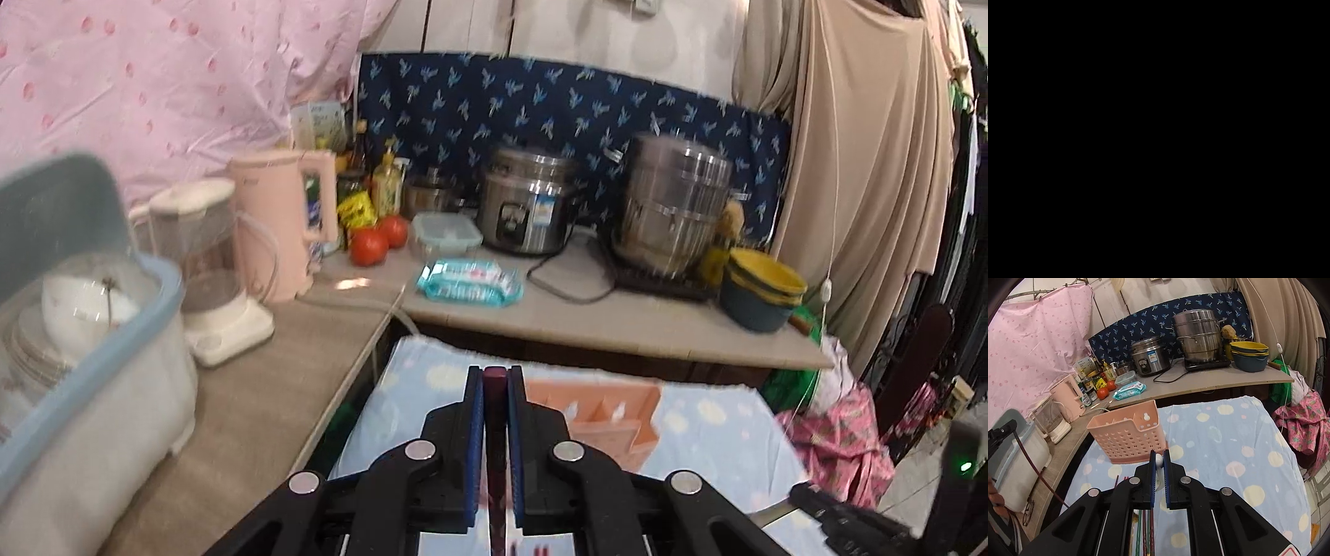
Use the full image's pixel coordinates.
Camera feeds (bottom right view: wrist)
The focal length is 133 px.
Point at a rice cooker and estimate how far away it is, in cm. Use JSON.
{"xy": [1150, 355], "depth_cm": 78.1}
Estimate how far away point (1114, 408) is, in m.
0.701
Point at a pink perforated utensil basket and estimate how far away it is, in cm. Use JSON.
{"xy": [1127, 440], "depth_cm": 31.9}
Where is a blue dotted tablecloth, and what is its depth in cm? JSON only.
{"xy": [1222, 448], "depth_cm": 31.9}
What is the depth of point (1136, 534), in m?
0.205
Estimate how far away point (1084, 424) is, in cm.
57.2
